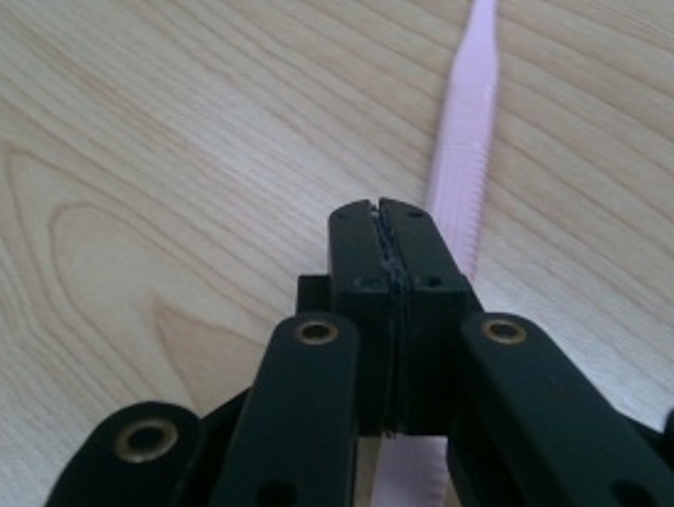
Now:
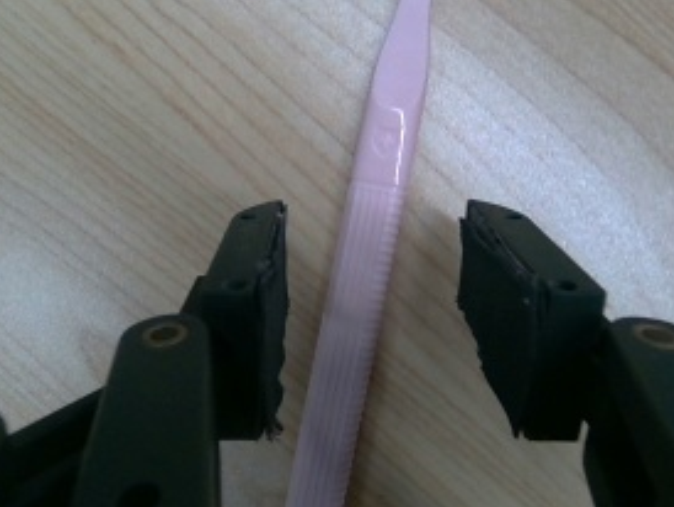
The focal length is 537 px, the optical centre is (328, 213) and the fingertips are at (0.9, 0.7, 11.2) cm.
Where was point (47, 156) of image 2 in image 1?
[153, 155]
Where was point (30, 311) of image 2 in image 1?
[109, 290]
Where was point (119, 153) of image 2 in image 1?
[220, 150]
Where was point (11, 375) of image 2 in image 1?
[73, 357]
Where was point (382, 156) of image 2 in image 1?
[466, 124]
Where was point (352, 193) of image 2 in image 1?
[440, 153]
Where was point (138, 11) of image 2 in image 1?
[247, 50]
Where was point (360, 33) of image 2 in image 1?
[435, 56]
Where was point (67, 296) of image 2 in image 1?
[150, 274]
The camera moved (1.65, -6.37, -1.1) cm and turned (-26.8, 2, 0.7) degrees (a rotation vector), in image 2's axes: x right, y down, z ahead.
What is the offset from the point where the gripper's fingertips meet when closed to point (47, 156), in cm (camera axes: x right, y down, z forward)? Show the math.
In image 1: (153, 155)
Lens distortion: small
With the camera's turn undone = (153, 155) rotated by (26.8, -2, -0.7) degrees = (94, -135)
Parallax in y = -135 - 156 = -291 px
Pixels from centre = -135 - 213 = -348 px
Depth = (focal length × move down - pixels from centre × move ahead) / parallax = (537 × (-6.37) - (-348) × (-1.1)) / (-291) = (-3420.69 - 382.8) / (-291) = -3803.49 / (-291) = 13.1 cm
Right of the camera = (x - centre x) × depth / focal length = (47 - 328) × 13.1 / 537 = -6.9 cm
Down from the camera = (y - centre y) × depth / focal length = (156 - 213) × 13.1 / 537 = -1.4 cm
From the fingertips = (right, down, depth) - fingertips = (-6.9, -1.4, 13.1) - (0.9, 0.7, 11.2) = (-7.8, -2.1, 1.9) cm
Would closing now pinch that exact spot? no
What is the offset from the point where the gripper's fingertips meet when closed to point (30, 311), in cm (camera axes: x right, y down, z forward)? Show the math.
In image 1: (109, 290)
Lens distortion: small
With the camera's turn undone = (109, 290) rotated by (26.8, -2, -0.7) degrees = (76, 34)
Parallax in y = 34 - 311 = -277 px
Pixels from centre = 34 - 213 = -179 px
Depth = (focal length × move down - pixels from centre × move ahead) / parallax = (537 × (-6.37) - (-179) × (-1.1)) / (-277) = (-3420.69 - 196.9) / (-277) = -3617.59 / (-277) = 13.1 cm
Right of the camera = (x - centre x) × depth / focal length = (30 - 328) × 13.1 / 537 = -7.3 cm
Down from the camera = (y - centre y) × depth / focal length = (311 - 213) × 13.1 / 537 = 2.4 cm
From the fingertips = (right, down, depth) - fingertips = (-7.3, 2.4, 13.1) - (0.9, 0.7, 11.2) = (-8.2, 1.7, 1.9) cm
Would closing now pinch that exact spot? no
